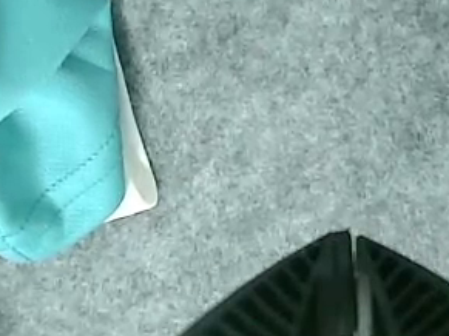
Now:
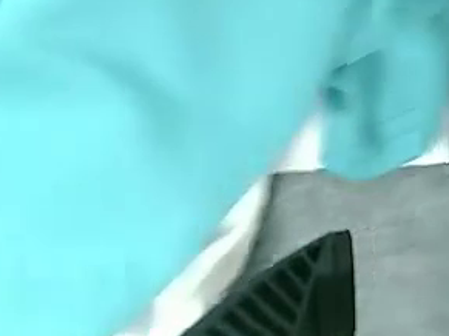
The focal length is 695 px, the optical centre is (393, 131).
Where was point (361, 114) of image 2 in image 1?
[2, 199]
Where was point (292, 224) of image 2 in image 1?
[10, 300]
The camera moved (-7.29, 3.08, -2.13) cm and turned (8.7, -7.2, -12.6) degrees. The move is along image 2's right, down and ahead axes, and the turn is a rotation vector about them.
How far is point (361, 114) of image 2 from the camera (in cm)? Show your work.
In image 1: (2, 199)
Lens distortion: small
Corrected for the turn = (2, 199) rotated by (-8.7, 7.2, 12.6) degrees = (88, 225)
Disparity in x = 88 - 361 = -273 px
Pixels from centre = 88 - 393 = -305 px
Depth = (focal length · move right - pixels from centre · move ahead) / disparity = (695 · (-7.29) - (-305) · (-2.13)) / (-273) = (-5066.55 - 649.65) / (-273) = -5716.2 / (-273) = 20.9 cm
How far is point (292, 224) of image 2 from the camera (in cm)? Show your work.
In image 1: (10, 300)
Lens distortion: small
Corrected for the turn = (10, 300) rotated by (-8.7, 7.2, 12.6) degrees = (67, 323)
Disparity in x = 67 - 292 = -225 px
Pixels from centre = 67 - 393 = -326 px
Depth = (focal length · move right - pixels from centre · move ahead) / disparity = (695 · (-7.29) - (-326) · (-2.13)) / (-225) = (-5066.55 - 694.38) / (-225) = -5760.93 / (-225) = 25.6 cm
